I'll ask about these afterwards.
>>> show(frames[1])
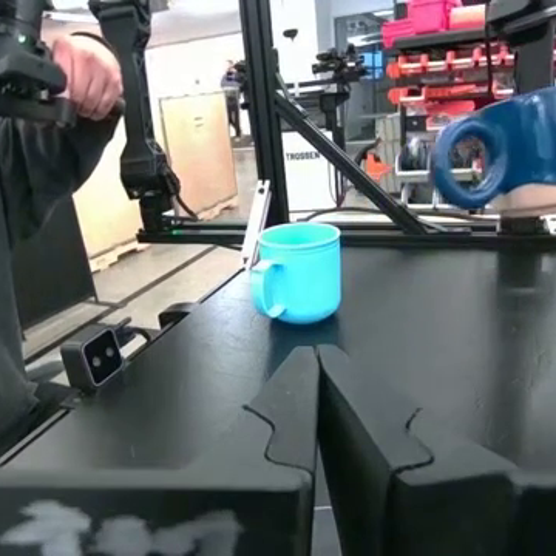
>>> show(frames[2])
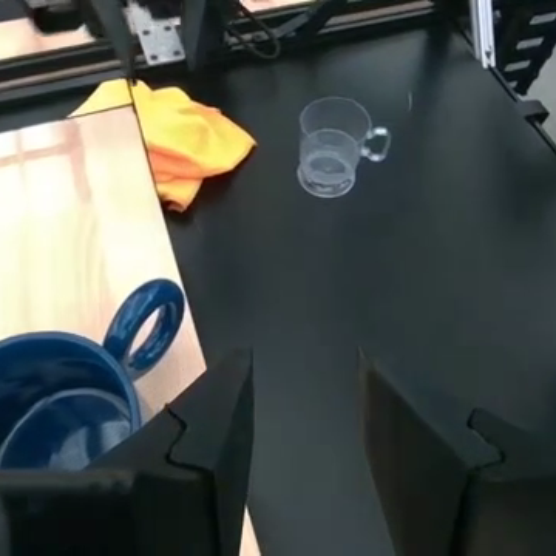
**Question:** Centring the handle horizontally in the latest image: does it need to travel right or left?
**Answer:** right

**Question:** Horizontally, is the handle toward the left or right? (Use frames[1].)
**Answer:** right

